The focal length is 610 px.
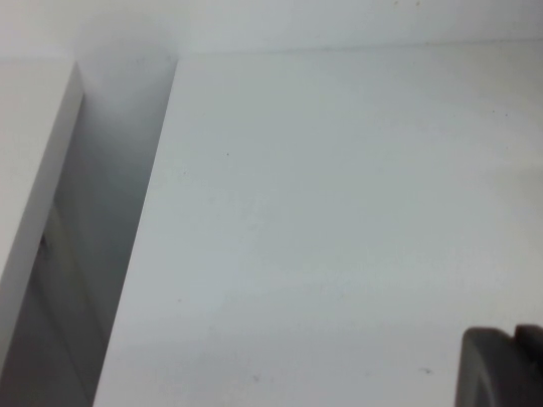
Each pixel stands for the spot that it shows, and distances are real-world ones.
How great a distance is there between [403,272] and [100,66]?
15.61 inches

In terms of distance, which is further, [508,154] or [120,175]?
[120,175]

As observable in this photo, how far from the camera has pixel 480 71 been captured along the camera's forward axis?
55.7 centimetres

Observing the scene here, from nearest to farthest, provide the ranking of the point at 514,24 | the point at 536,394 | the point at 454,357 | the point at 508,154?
1. the point at 536,394
2. the point at 454,357
3. the point at 508,154
4. the point at 514,24

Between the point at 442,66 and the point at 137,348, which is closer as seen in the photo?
the point at 137,348

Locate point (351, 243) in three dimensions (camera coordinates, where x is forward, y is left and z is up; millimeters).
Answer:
(384, -51, -26)

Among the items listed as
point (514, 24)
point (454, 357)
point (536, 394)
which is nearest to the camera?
point (536, 394)

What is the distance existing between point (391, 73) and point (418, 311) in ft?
0.945

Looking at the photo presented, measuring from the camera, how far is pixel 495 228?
1.278ft

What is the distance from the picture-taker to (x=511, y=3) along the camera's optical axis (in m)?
0.582

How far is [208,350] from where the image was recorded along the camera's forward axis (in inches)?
12.71

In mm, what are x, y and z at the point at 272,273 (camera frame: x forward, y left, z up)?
(366, 0, -43)

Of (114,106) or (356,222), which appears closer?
(356,222)

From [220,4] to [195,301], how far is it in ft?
1.088

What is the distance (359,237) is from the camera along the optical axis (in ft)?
1.273

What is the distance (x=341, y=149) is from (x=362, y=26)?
0.182 meters

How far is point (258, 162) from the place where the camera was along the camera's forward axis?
46.0cm

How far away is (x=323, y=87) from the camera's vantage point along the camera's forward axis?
1.792 feet

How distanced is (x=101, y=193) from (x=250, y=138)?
0.976ft

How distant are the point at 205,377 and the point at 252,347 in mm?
30

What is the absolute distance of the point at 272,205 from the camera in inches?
16.45

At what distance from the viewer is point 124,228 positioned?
75.2cm

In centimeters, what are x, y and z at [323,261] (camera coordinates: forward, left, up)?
(37.2, -3.2, -3.6)
